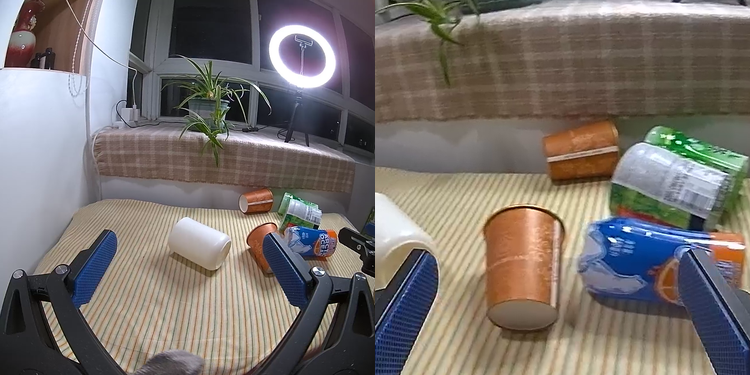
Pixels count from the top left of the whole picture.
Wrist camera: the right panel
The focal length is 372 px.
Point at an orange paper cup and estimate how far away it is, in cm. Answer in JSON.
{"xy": [522, 263], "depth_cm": 25.7}
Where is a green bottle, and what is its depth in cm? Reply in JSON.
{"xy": [677, 178], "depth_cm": 30.3}
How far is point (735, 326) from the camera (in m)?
0.073
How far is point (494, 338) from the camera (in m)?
0.260
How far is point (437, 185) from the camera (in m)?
0.468
